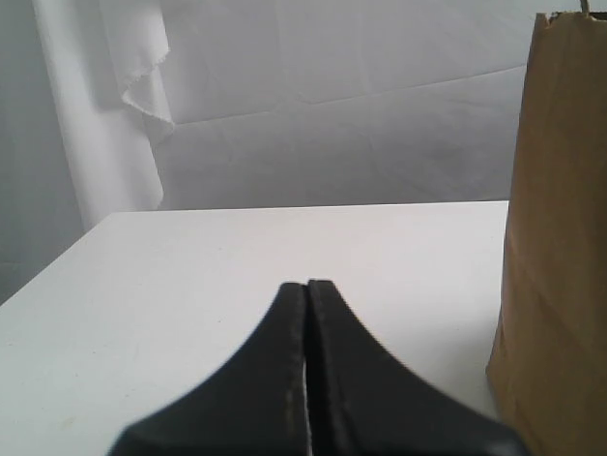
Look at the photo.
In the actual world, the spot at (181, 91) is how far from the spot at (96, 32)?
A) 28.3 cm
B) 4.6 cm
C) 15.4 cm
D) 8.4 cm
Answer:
C) 15.4 cm
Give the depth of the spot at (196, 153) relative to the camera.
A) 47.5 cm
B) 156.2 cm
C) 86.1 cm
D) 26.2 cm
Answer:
C) 86.1 cm
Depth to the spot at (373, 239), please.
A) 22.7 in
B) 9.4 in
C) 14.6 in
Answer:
A) 22.7 in
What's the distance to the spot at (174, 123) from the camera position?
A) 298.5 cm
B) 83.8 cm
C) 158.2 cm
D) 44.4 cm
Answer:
B) 83.8 cm
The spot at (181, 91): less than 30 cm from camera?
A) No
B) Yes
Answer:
A) No
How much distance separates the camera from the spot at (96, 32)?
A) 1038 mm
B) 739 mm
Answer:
B) 739 mm
